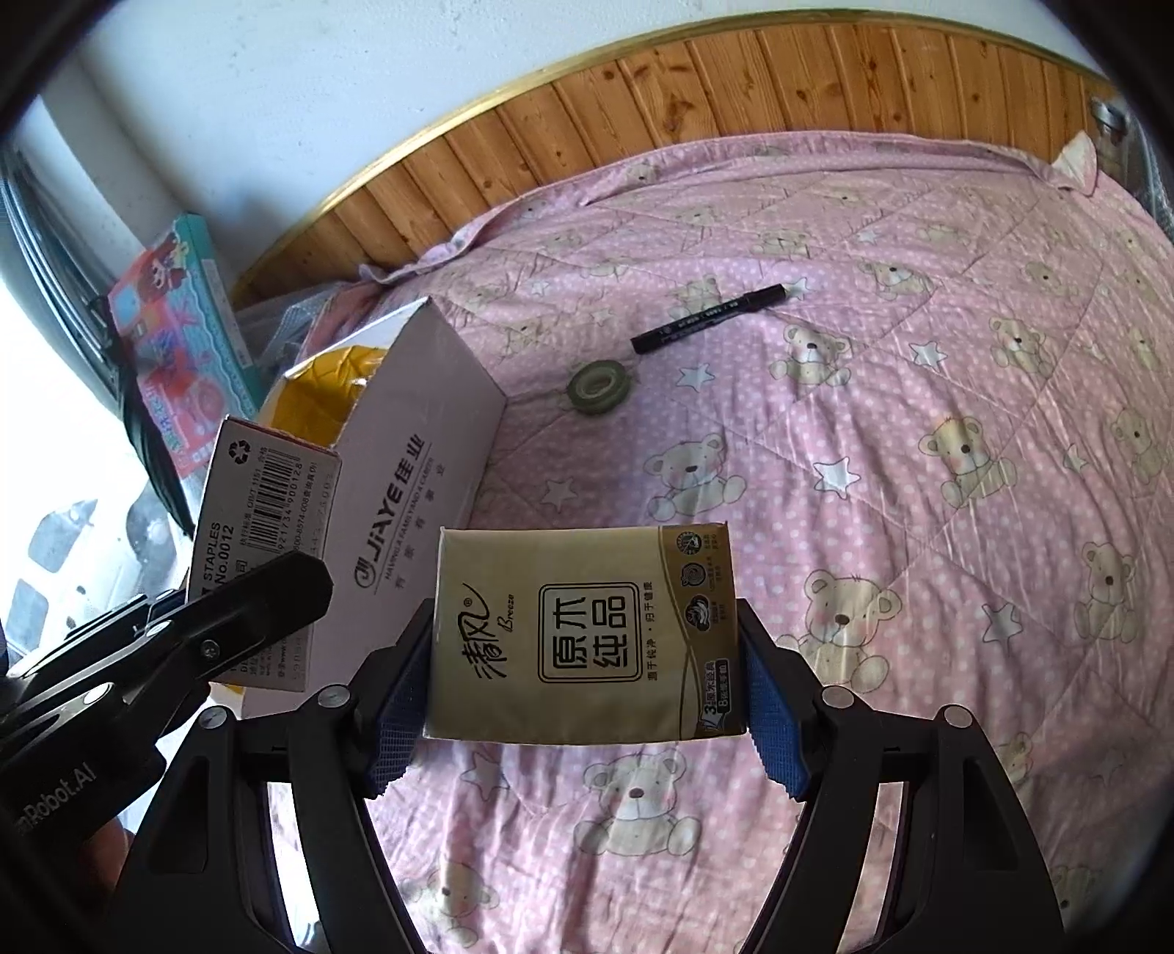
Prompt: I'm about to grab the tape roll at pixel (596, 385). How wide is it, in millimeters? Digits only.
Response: 49

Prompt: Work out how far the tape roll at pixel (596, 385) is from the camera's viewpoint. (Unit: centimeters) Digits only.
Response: 34.5

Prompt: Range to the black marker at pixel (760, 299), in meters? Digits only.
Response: 0.316

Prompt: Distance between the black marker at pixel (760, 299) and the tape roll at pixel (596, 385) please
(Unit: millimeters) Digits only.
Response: 150

